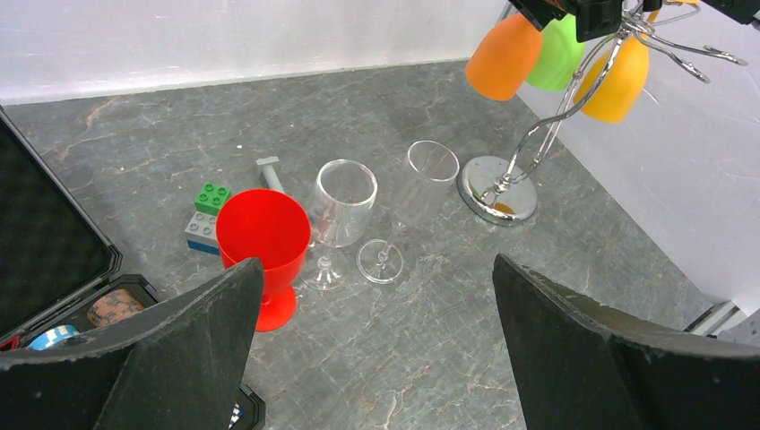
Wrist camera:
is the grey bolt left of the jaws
yep
